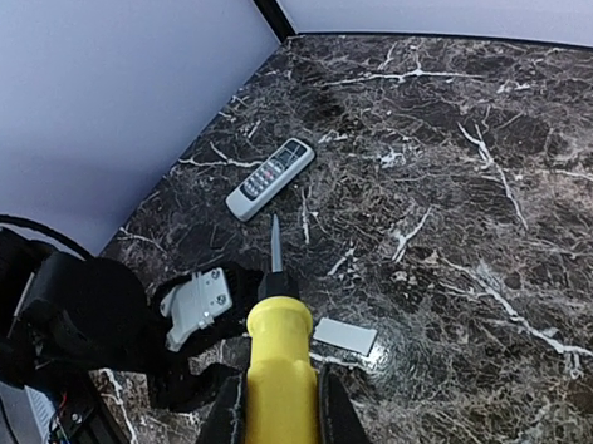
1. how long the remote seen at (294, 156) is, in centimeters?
13.4 centimeters
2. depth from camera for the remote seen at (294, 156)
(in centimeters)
57.7 centimeters
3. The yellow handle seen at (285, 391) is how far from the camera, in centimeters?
8.2 centimeters
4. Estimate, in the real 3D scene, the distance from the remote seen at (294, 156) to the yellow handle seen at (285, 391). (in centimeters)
50.0 centimeters
